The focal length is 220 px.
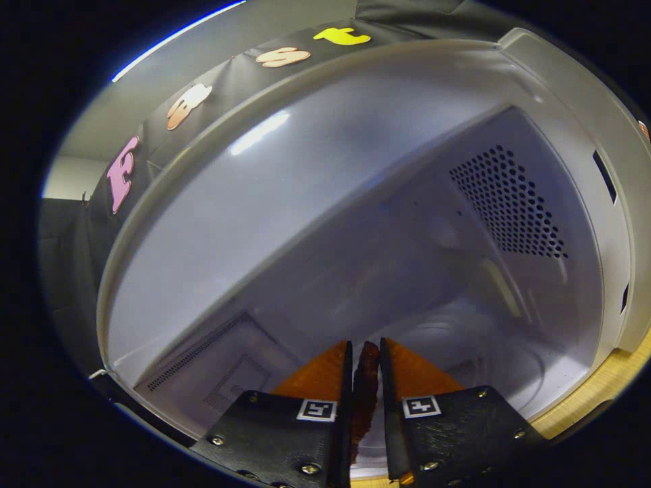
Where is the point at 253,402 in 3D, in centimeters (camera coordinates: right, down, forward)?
(-3.2, 6.8, 6.1)

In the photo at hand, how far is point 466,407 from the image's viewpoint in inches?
1.78

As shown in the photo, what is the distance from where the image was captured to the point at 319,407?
0.196ft

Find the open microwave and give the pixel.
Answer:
[302,224]

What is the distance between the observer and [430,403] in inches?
2.12

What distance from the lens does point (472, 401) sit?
0.05 m

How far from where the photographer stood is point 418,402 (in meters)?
0.06

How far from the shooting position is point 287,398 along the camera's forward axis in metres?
0.07

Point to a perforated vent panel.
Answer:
(509, 203)

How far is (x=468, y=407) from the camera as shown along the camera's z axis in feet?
0.15

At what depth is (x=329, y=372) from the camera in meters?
0.09

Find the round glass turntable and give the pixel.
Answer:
(519,366)
